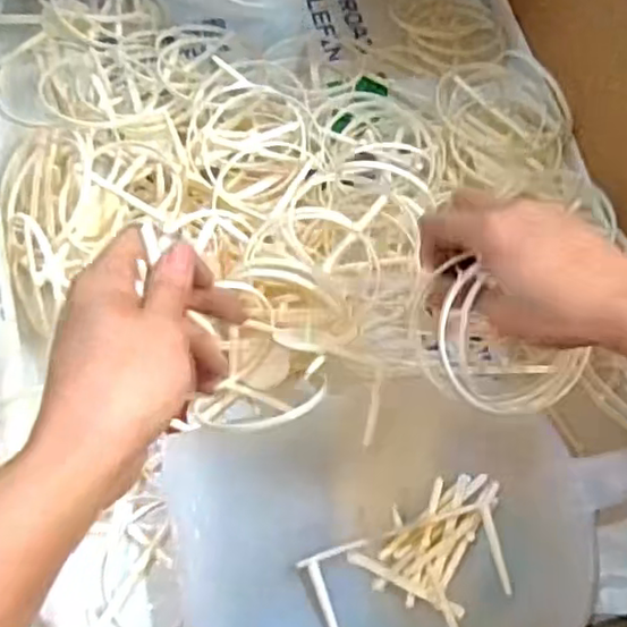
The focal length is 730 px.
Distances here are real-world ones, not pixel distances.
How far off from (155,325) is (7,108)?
0.417 m

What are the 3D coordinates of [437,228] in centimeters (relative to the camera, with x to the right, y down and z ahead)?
(6.8, -4.7, 39.2)

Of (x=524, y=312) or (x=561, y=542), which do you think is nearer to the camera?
(x=524, y=312)

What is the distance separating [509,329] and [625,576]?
0.211 m

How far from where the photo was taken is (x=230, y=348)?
1.684 ft

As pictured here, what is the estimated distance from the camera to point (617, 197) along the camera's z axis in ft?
1.704

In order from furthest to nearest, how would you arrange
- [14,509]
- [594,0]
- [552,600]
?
1. [594,0]
2. [552,600]
3. [14,509]

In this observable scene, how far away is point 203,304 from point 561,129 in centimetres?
34.4

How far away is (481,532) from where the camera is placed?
48.3cm

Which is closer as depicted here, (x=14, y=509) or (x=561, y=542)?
(x=14, y=509)

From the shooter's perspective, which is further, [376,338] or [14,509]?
[376,338]

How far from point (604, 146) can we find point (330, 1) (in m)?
0.295

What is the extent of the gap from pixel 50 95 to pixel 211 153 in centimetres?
15.1

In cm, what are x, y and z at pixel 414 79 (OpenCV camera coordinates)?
(8.9, -20.6, 62.6)

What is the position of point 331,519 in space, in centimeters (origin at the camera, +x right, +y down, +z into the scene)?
(1.3, 13.3, 48.6)

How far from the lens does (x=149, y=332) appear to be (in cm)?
29.3

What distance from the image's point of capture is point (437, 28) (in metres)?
0.632

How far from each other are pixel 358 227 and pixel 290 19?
0.270 m

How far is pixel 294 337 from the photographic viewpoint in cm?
47.6

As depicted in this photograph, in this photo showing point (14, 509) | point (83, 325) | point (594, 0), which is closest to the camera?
point (14, 509)

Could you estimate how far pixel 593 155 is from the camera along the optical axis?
1.765 ft

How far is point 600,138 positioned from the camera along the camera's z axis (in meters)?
0.526

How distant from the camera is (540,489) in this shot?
0.468m
